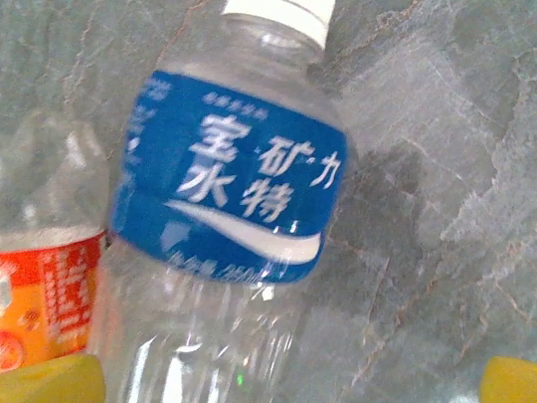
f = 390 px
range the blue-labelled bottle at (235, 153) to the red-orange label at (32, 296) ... 9 centimetres
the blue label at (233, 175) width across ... 6 centimetres
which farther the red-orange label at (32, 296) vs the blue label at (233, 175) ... the red-orange label
